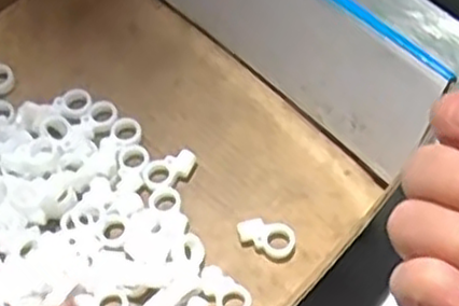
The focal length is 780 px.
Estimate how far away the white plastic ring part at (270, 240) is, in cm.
40.5
